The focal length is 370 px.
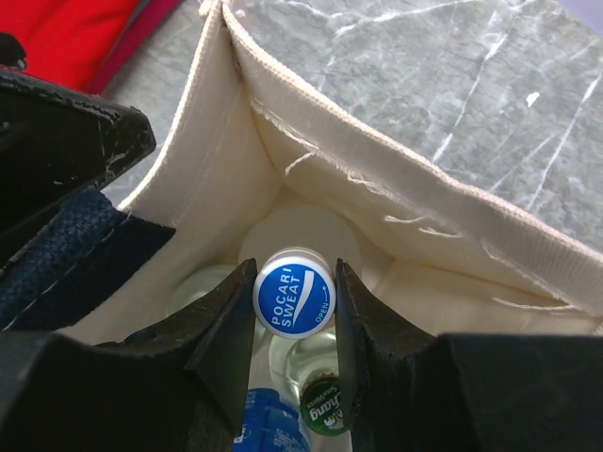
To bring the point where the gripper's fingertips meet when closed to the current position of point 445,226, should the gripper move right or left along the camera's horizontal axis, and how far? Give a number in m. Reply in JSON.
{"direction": "right", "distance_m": 0.043}

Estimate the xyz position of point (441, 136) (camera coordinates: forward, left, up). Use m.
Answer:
(0.344, -0.124, 0.082)

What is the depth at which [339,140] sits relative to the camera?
9.1 cm

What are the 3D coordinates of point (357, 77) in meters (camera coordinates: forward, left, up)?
(0.343, -0.046, 0.136)

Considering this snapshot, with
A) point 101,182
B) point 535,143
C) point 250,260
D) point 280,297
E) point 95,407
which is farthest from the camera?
point 535,143

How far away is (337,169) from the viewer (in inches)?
4.14

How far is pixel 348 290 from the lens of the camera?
109mm

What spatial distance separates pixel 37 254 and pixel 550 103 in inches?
16.26

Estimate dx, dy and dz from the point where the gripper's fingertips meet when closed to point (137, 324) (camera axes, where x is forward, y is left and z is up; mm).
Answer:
(56, 91, -38)

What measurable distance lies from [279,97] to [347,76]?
27.9cm

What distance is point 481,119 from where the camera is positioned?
13.61 inches

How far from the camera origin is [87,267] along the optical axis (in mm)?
81

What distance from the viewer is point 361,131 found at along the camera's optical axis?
0.274 ft

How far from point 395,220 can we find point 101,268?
80 mm

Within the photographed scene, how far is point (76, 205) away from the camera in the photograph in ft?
0.263

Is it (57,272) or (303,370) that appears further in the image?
(303,370)

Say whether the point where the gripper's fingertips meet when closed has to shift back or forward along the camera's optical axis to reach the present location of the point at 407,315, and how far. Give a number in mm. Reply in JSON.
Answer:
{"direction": "forward", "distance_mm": 93}

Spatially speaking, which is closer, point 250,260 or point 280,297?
point 280,297

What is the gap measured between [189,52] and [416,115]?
219 mm

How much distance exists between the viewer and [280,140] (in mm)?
119

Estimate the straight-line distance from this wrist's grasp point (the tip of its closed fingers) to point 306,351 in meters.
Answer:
0.065

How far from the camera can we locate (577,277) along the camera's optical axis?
0.291 ft

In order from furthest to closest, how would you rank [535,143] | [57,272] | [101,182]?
[535,143], [101,182], [57,272]

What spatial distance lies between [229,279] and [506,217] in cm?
8.3

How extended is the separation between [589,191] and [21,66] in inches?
17.07

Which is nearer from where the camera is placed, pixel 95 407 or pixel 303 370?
pixel 95 407

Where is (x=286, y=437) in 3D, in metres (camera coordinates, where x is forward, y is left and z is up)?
(0.189, 0.011, -0.110)
